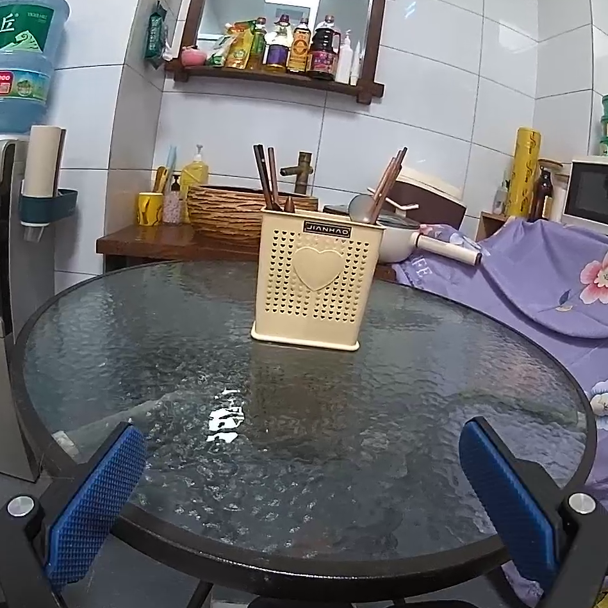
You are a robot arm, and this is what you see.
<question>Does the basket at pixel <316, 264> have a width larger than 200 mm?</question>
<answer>No.</answer>
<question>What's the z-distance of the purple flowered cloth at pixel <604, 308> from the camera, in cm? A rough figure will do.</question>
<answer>74 cm.</answer>
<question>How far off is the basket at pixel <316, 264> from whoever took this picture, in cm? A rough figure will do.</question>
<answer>45 cm.</answer>
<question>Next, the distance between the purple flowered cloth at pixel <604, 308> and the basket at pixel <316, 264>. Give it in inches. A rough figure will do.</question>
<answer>30 in.</answer>
